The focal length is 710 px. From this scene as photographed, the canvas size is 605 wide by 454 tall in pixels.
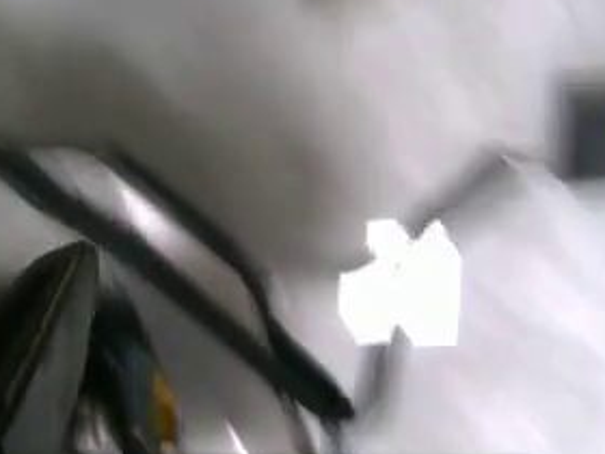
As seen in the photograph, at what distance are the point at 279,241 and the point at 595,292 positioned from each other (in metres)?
0.359

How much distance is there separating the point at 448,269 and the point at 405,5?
276 mm

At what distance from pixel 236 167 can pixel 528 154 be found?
305mm

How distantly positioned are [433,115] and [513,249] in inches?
6.69

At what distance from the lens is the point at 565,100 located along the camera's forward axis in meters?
0.727

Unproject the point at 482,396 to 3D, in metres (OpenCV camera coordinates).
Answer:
(0.215, 0.202, 0.823)

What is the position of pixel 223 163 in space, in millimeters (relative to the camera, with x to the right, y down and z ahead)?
(-82, -66, 750)

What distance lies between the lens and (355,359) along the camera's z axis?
0.798 metres

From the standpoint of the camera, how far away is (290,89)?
74.6 centimetres

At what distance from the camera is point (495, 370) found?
81.5 centimetres

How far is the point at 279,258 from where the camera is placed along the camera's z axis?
778 mm

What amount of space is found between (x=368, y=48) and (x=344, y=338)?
31.3 centimetres

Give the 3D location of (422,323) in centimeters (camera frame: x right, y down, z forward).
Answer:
(13.6, 10.8, 78.9)

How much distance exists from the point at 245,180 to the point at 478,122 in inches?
9.81

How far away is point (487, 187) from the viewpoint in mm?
753

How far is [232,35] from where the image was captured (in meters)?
0.729

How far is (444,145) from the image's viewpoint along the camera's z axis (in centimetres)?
74.3

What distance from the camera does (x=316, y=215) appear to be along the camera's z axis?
30.07 inches
